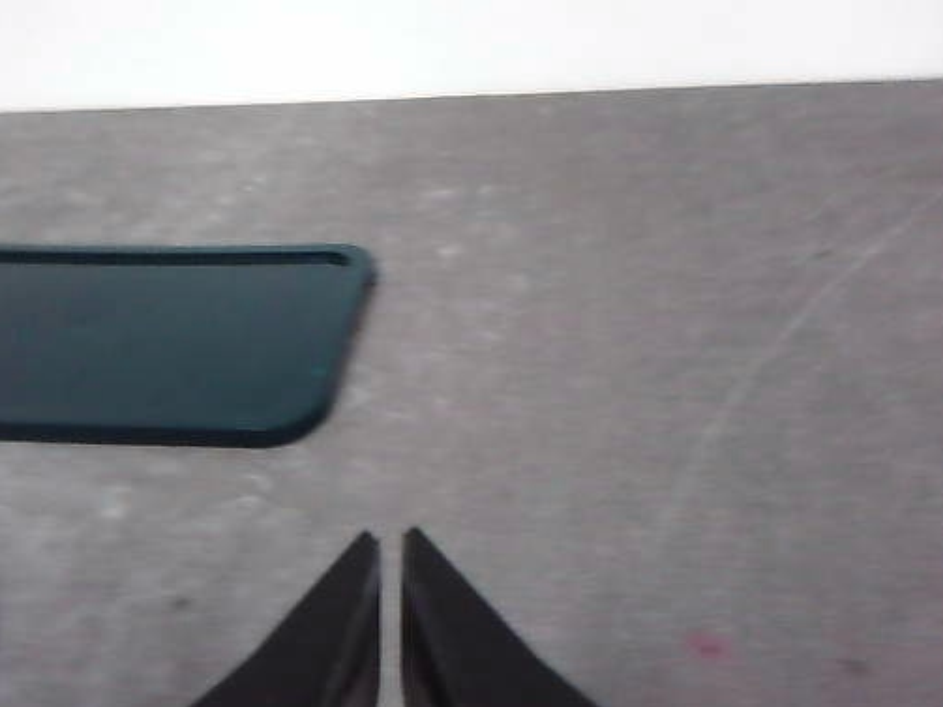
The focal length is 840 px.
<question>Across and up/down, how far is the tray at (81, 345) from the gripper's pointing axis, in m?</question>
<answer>left by 0.145 meters, down by 0.069 meters</answer>
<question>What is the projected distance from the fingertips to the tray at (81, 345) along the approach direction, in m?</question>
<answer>0.272 meters</answer>
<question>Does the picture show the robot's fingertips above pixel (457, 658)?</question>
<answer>yes</answer>
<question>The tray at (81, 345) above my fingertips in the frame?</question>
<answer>yes</answer>
